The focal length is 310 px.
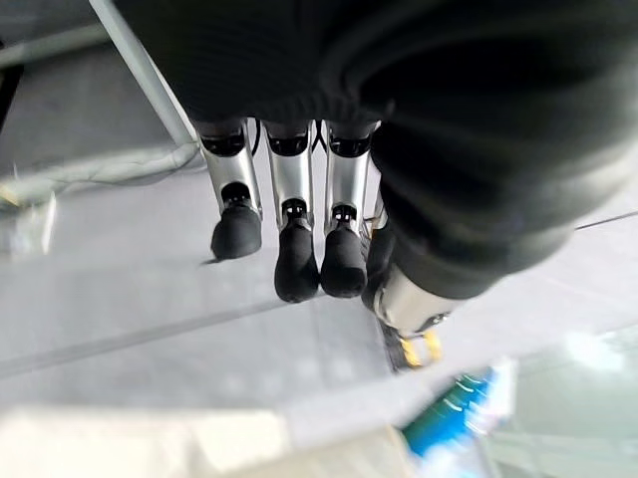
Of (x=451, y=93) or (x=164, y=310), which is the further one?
(x=164, y=310)

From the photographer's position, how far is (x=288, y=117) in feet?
0.265

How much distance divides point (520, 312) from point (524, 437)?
20.3 cm

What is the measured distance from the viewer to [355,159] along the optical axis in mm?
129

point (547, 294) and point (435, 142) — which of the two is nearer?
point (435, 142)

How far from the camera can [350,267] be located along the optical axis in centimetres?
11.9

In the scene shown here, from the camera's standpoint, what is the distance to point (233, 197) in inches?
5.02

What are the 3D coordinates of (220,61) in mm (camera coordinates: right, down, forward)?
(-22, -42, 65)

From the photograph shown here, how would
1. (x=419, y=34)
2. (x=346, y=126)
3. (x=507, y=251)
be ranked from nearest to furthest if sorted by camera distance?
1. (x=419, y=34)
2. (x=507, y=251)
3. (x=346, y=126)

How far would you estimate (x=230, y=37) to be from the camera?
60 mm

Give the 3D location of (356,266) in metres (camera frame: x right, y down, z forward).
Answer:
(0.012, 0.003, 0.120)

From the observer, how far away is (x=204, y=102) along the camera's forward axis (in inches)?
3.14

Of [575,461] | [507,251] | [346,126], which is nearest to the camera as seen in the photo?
[507,251]

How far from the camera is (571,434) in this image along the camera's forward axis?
1.615 feet

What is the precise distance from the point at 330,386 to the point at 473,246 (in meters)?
0.524

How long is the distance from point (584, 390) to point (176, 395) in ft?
2.221

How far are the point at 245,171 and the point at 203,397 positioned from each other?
512 mm

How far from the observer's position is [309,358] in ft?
1.846

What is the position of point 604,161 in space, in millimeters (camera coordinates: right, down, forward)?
(47, -16, 51)

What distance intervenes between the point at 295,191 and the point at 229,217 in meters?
0.040

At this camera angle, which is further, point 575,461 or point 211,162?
point 575,461

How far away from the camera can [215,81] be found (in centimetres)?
7.2

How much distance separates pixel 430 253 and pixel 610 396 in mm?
647
